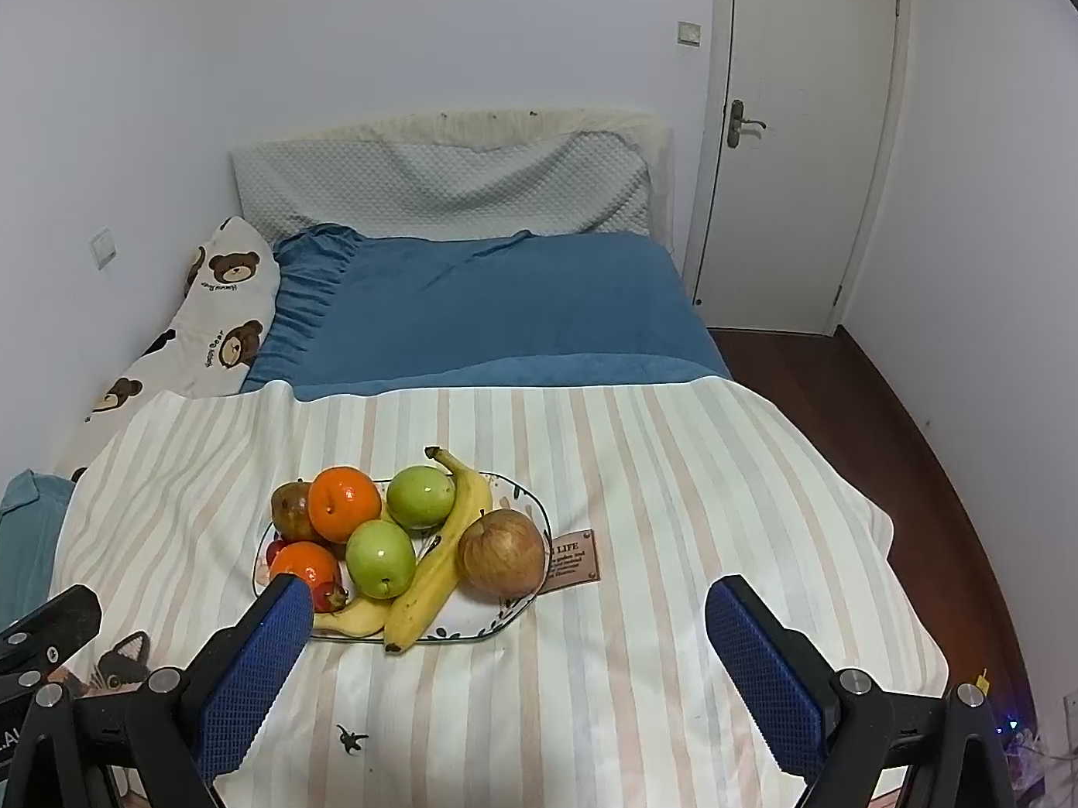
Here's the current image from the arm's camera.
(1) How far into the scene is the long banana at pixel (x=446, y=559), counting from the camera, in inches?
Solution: About 14.2 inches.
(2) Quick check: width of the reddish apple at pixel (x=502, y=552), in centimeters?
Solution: Probably around 6.4 centimeters.
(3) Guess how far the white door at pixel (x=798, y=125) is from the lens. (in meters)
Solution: About 1.264 meters from the camera.
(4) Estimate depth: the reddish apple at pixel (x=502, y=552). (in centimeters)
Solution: The reddish apple at pixel (x=502, y=552) sits about 32.6 centimeters away.
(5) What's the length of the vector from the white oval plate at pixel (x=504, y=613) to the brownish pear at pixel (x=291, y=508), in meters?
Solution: Around 0.201 meters.
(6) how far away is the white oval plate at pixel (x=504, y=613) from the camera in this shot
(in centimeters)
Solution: Maybe 35.3 centimeters.
